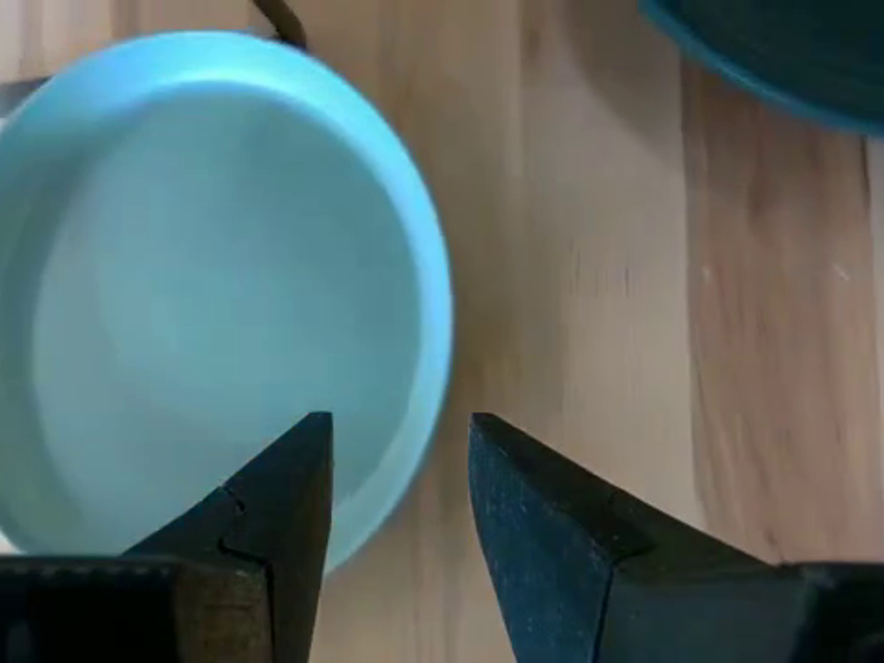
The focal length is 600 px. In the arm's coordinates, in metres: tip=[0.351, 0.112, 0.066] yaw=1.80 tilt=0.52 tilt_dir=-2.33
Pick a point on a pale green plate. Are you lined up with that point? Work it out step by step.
Pale green plate: at (194, 293)
Spot straight below the gripper: (465, 417)
Offset right in the image ≈ -0.093 m
Offset up in the image ≈ 0.042 m
Image right, in the arm's axes = (cos(yaw), sin(yaw)) = (cos(1.80), sin(1.80)) = (-0.227, 0.974)
Image up, in the arm's axes = (-sin(yaw), cos(yaw)) = (-0.974, -0.227)
Move = offset right × image right + offset up × image up = -0.093 × (-0.227, 0.974) + 0.042 × (-0.974, -0.227) = (-0.020, -0.100) m
New position = tip + move = (0.351, 0.112) + (-0.020, -0.100) = (0.331, 0.012) m
Length of the move = √((-0.020)² + (-0.100)²) = 0.102 m
Lined up (within 0.02 m)? 0.102 ≥ 0.02, so no
